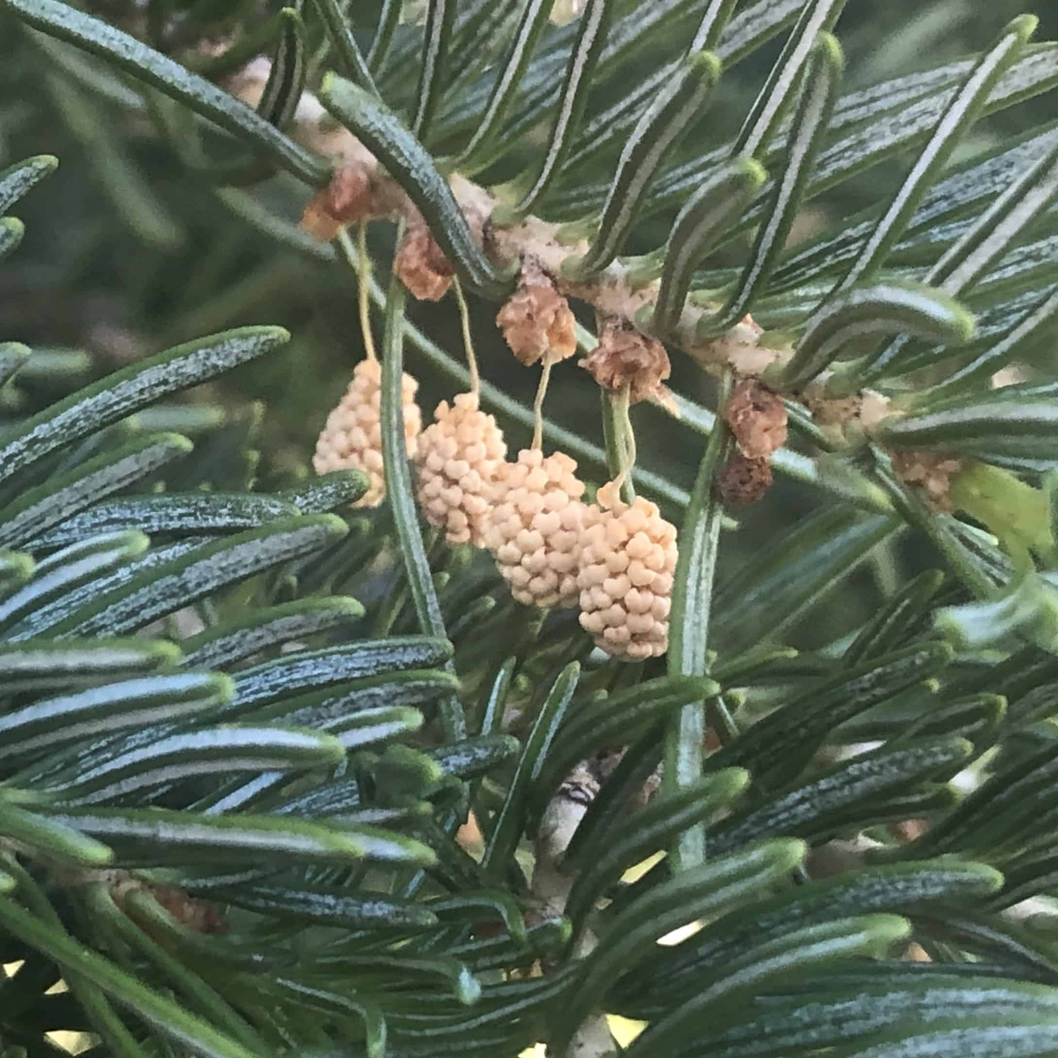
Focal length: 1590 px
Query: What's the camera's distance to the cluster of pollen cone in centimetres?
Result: Around 9.3 centimeters
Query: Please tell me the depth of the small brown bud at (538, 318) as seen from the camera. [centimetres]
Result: Around 9.3 centimeters
